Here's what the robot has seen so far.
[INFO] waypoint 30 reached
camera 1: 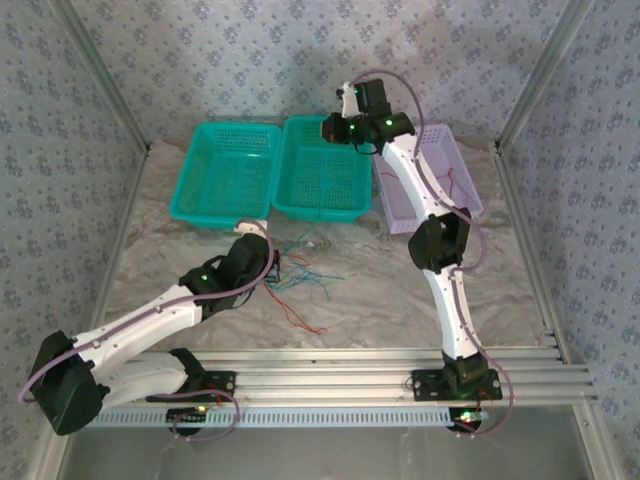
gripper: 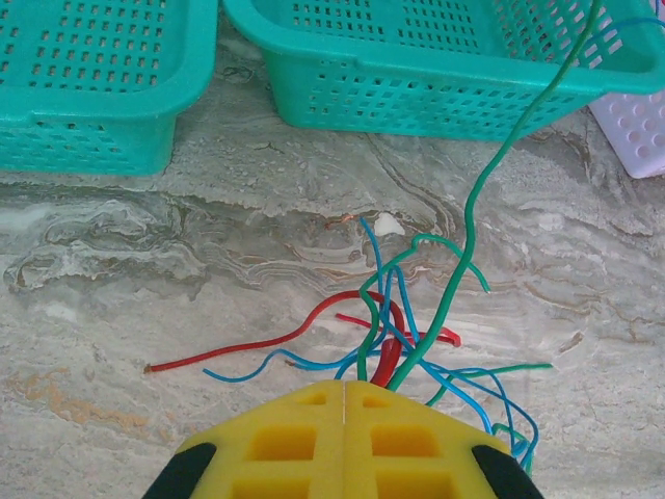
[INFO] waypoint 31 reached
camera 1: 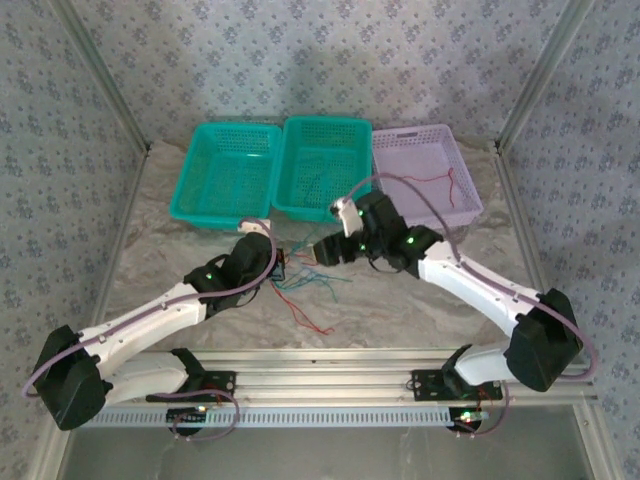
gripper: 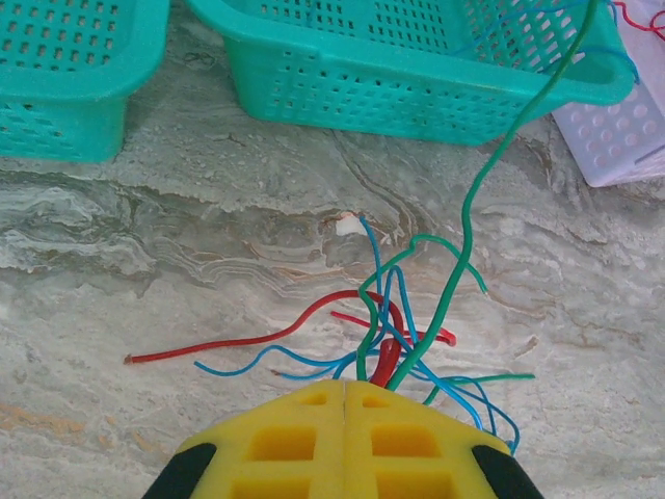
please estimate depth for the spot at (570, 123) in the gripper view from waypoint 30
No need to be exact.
0.36m.
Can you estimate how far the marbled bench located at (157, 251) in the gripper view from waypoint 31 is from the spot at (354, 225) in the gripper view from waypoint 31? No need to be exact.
0.12m.
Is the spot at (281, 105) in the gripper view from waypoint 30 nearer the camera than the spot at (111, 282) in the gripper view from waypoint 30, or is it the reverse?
The spot at (111, 282) in the gripper view from waypoint 30.
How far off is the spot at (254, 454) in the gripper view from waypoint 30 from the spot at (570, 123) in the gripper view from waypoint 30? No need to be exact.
0.39m.
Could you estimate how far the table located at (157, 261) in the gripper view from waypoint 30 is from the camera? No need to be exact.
0.24m.
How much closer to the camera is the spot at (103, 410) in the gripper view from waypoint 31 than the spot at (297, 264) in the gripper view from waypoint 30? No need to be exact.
0.06m.
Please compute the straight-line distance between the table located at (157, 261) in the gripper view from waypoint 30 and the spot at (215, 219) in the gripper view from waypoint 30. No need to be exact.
0.04m.
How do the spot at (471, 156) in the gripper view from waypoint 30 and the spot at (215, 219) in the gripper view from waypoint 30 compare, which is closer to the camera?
The spot at (215, 219) in the gripper view from waypoint 30.
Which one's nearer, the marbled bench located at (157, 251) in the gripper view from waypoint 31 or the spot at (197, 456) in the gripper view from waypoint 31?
The spot at (197, 456) in the gripper view from waypoint 31.
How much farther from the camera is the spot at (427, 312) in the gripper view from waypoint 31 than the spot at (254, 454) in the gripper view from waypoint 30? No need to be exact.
0.20m.
